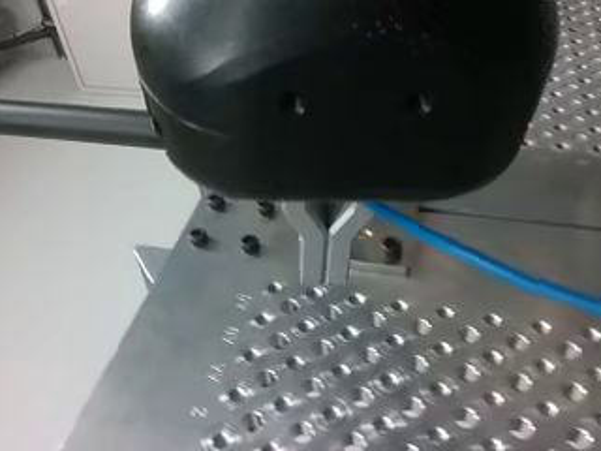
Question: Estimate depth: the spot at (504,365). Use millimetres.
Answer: 237 millimetres

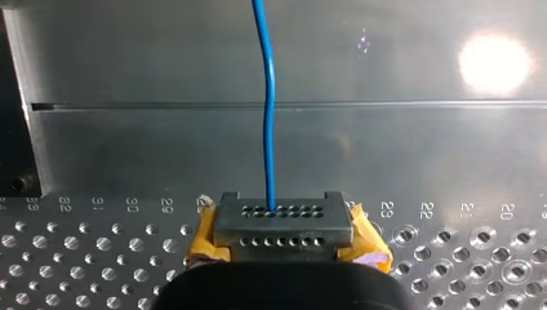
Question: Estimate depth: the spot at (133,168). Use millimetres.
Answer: 212 millimetres

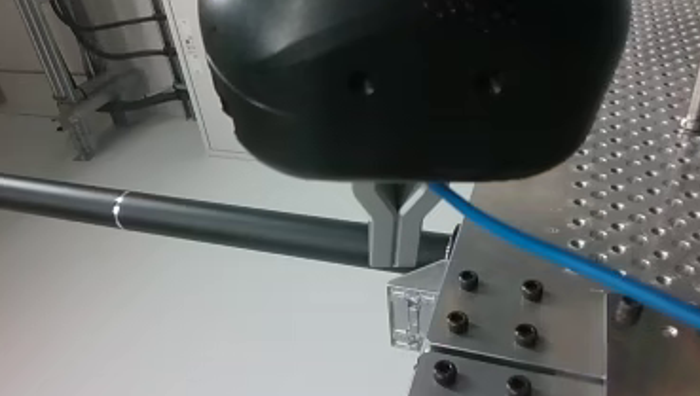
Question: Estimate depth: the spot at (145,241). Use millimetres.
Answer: 1550 millimetres

